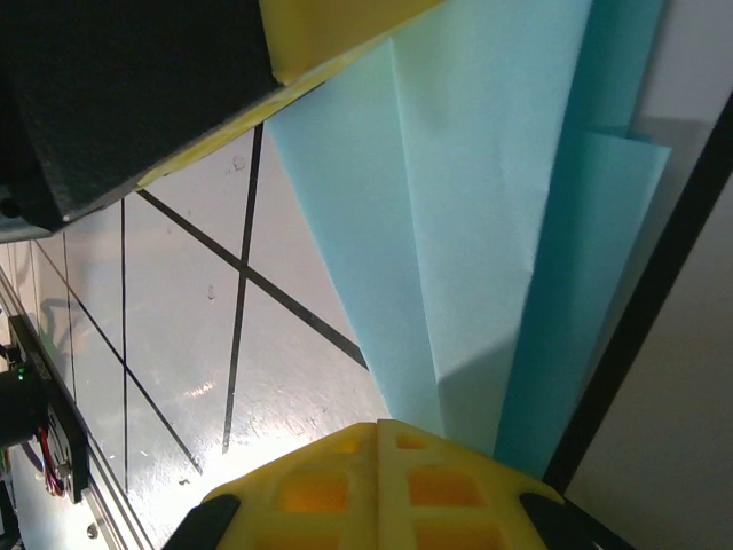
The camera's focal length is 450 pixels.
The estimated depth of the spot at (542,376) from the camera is 7.7 centimeters.
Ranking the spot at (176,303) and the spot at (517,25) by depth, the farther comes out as the spot at (176,303).
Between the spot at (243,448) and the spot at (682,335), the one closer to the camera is the spot at (682,335).
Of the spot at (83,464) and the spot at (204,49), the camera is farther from the spot at (83,464).
